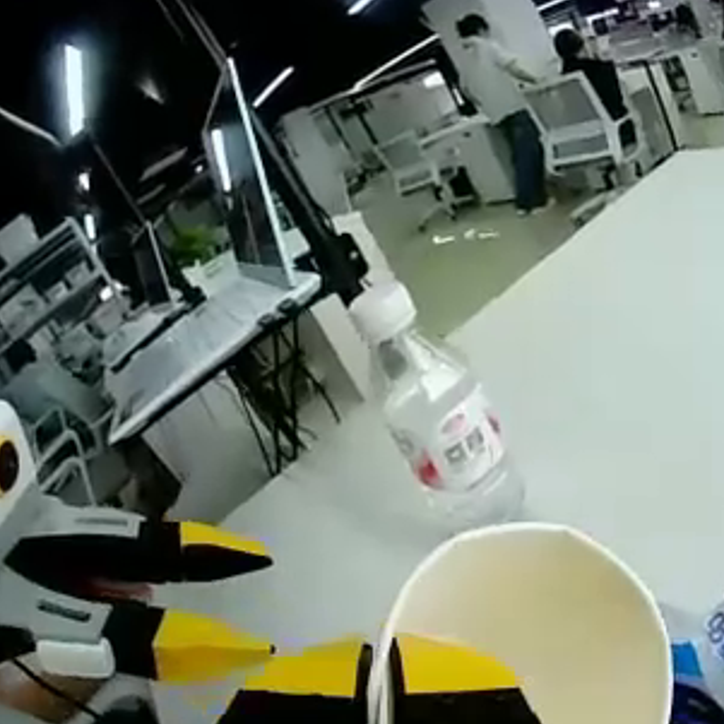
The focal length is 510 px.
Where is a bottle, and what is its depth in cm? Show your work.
Location: (441, 419)
Endpoints: (389, 430), (476, 384)
Apparent size = √((476 − 389)² + (430 − 384)²) = 98 px
True size ≈ 5.2 cm
Depth = focal length × true size ÷ apparent size = 510 × 5.2 ÷ 98 = 27.1 cm
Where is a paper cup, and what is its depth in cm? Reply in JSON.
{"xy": [537, 595], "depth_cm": 11.2}
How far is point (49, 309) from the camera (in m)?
3.895
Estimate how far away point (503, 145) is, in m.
3.366
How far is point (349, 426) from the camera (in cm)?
53.3
